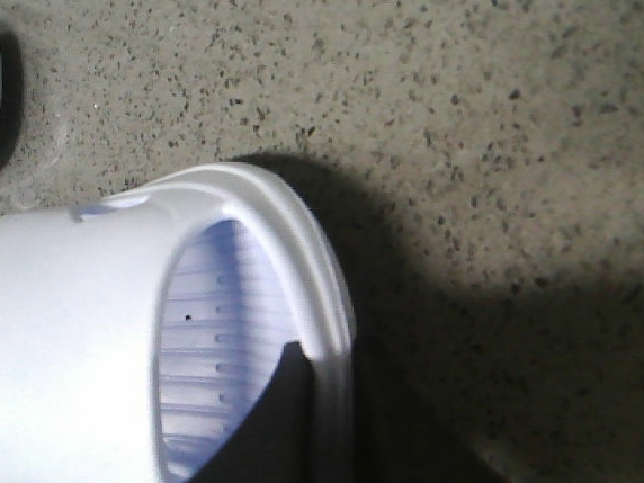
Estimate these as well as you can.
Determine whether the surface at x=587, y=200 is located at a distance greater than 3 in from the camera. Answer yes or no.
yes

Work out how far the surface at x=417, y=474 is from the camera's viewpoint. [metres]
0.068 m

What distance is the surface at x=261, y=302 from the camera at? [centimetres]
15.2 cm

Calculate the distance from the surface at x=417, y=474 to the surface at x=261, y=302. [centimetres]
9.0 cm

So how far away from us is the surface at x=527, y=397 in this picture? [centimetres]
12.0 cm

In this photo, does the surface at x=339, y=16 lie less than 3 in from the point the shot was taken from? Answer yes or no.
no

